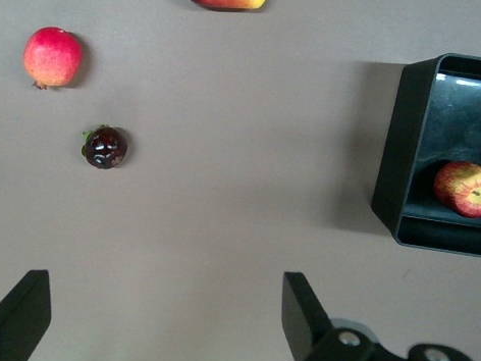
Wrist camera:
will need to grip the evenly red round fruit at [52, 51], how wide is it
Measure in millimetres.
77 millimeters
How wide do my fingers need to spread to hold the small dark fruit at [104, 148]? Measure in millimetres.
61 millimeters
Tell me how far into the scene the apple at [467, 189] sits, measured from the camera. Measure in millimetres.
516 millimeters
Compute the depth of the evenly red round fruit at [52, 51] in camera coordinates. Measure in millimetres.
515 millimeters
